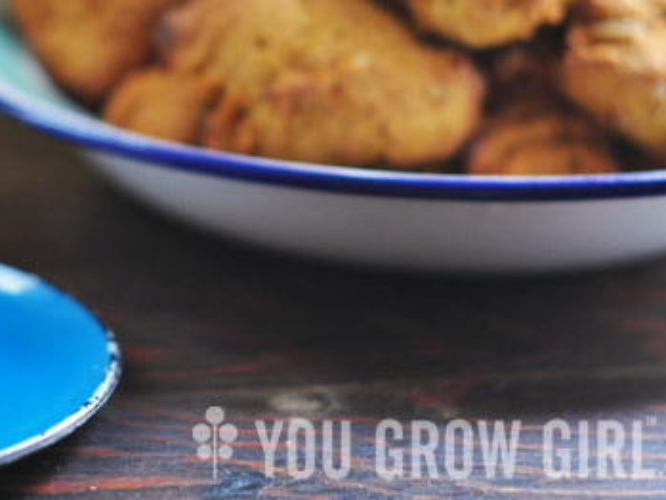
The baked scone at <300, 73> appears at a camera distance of 49.1 centimetres.
